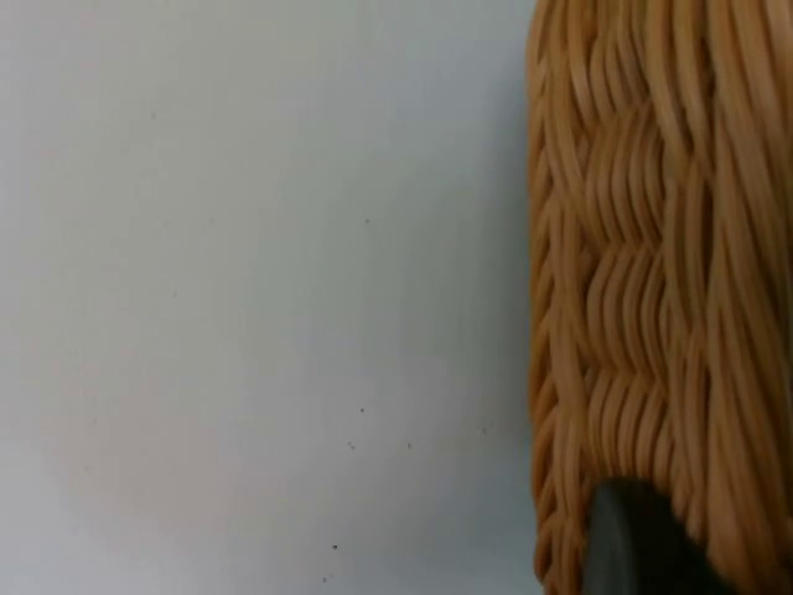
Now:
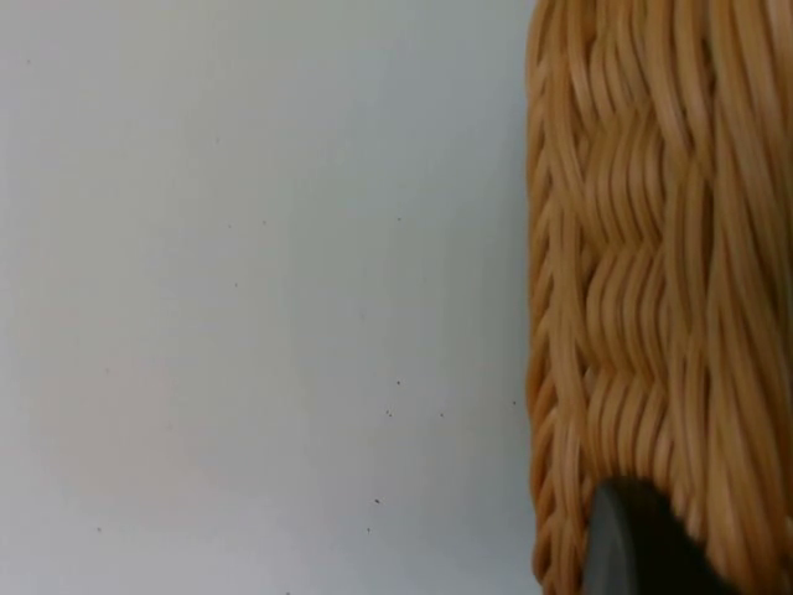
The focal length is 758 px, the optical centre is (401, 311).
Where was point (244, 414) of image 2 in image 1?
[170, 464]
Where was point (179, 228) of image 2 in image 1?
[94, 235]
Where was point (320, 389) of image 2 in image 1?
[263, 432]
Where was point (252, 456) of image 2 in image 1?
[177, 515]
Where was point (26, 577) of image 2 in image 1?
out of view
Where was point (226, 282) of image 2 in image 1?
[152, 302]
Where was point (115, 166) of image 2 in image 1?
[14, 155]
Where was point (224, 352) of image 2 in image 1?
[147, 388]
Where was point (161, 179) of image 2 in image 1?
[73, 172]
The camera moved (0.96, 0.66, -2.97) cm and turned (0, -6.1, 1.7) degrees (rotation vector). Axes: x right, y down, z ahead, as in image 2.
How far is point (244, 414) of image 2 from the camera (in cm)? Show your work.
Match in image 1: (170, 464)
Lens distortion: small
Without the rotation = (170, 464) rotated by (0, 6.1, -1.7) degrees = (260, 465)
Parallax in y = 465 - 414 = 51 px
Pixels from centre = 465 - 311 = 154 px
Depth = (focal length * move down - pixels from centre * move ahead) / parallax = (758 * 0.66 - 154 * (-2.97)) / 51 = (500.28 - (-457.38)) / 51 = 957.66 / 51 = 18.8 cm
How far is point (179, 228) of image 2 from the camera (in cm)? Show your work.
Match in image 1: (94, 235)
Lens distortion: small
Without the rotation = (94, 235) rotated by (0, 6.1, -1.7) degrees = (182, 245)
Parallax in y = 245 - 228 = 17 px
Pixels from centre = 245 - 311 = -66 px
Depth = (focal length * move down - pixels from centre * move ahead) / parallax = (758 * 0.66 - (-66) * (-2.97)) / 17 = (500.28 - 196.02) / 17 = 304.26 / 17 = 17.9 cm
